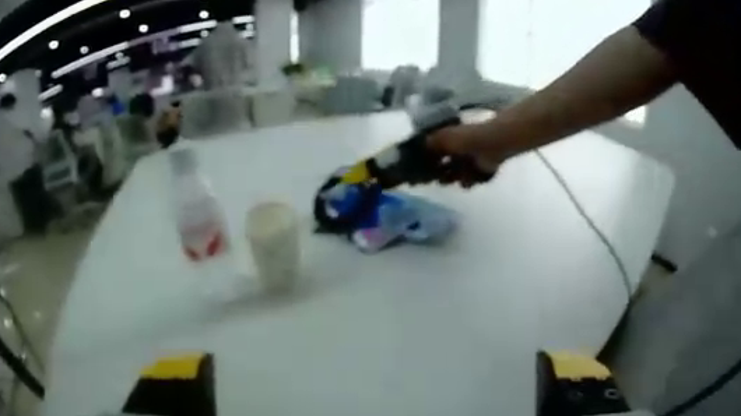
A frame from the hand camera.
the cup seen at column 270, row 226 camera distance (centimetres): 29.1
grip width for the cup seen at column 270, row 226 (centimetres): 5.1
